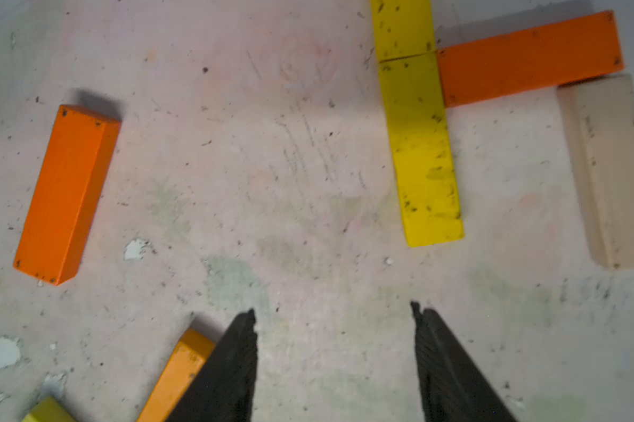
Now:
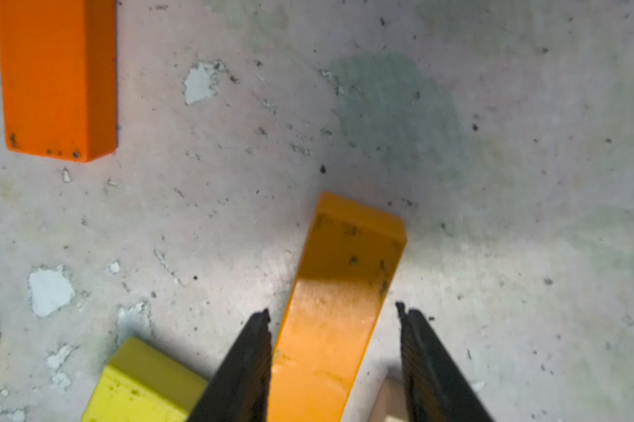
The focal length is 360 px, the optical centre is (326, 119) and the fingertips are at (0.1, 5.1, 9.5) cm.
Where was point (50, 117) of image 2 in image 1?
[44, 259]
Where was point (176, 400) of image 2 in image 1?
out of view
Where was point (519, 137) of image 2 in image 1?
[299, 320]
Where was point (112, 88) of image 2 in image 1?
[84, 242]
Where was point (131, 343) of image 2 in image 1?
[48, 400]
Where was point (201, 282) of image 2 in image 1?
[104, 367]
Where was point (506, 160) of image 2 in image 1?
[291, 332]
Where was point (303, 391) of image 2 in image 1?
out of view
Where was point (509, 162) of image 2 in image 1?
[292, 333]
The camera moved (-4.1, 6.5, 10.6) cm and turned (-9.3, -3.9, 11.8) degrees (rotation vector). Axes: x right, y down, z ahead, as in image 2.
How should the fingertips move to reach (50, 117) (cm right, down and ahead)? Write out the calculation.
In image 1: (44, 259)
Lens distortion: small, but non-square pixels can throw off triangulation
Depth by eye: about 10.9 cm
Right of the camera = (x - centre x) * depth / focal length = (50 - 326) * 10.9 / 360 = -8.4 cm
Down from the camera = (y - centre y) * depth / focal length = (117 - 119) * 10.9 / 360 = -0.1 cm
From the fingertips = (right, down, depth) - fingertips = (-8.4, -0.1, 10.9) - (0.1, 5.1, 9.5) = (-8.5, -5.2, 1.4) cm
Between the fingers? no
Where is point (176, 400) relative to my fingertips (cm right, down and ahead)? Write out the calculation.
In image 1: out of view, so can't triangulate
Depth by eye: about 12.3 cm
Right of the camera: about -5.2 cm
Down from the camera: about 9.0 cm
From the fingertips = (right, down, depth) - fingertips = (-5.2, 9.0, 12.3) - (0.1, 5.1, 9.5) = (-5.3, 3.9, 2.8) cm
Between the fingers? no
